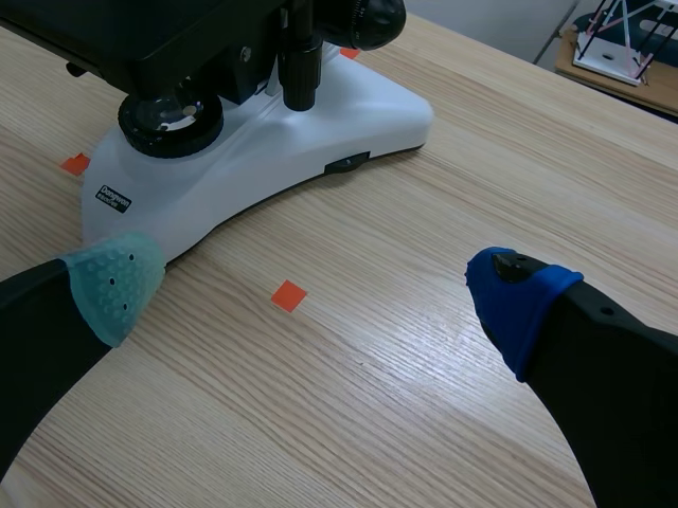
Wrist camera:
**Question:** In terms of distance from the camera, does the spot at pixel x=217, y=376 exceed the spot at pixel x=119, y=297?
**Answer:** yes

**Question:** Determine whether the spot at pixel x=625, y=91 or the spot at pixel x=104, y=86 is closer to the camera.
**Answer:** the spot at pixel x=104, y=86

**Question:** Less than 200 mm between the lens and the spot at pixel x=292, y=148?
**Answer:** no

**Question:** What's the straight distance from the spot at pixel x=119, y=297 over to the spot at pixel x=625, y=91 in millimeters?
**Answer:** 1153 mm

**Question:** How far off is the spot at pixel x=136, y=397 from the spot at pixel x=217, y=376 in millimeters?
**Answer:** 50 mm

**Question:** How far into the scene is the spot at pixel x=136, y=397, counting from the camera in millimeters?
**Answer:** 256 mm

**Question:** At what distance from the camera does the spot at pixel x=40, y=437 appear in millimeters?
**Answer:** 240 mm

